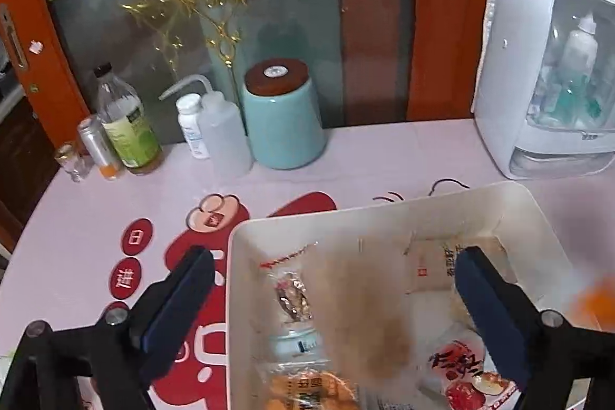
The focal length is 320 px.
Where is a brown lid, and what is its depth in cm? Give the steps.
Position in the image: (277, 81)
Opposite edges: (244, 77), (308, 77)
Size in the image = 308 − 244 = 64 px
Actual size ≈ 8.7 cm
Depth = focal length × actual size ÷ size in the image = 320 × 8.7 ÷ 64 = 43.5 cm
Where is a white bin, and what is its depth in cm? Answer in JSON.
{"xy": [518, 200], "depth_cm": 31.5}
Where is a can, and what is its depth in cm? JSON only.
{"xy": [93, 139], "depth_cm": 42.4}
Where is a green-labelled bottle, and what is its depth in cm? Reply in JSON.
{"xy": [125, 122], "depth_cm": 41.1}
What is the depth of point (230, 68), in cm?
48.6
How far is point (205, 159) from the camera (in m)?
0.502
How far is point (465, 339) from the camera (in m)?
0.245
